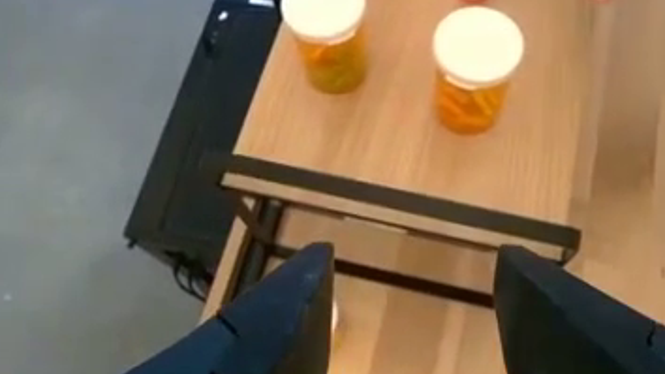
> Check this for me: is the white cap at (x=479, y=38) wider than 0.1 m?
(A) No
(B) Yes
A
> Right or left: which way would the white cap at (x=479, y=38) need to move to be horizontally centred in the frame?
(A) left
(B) right
A
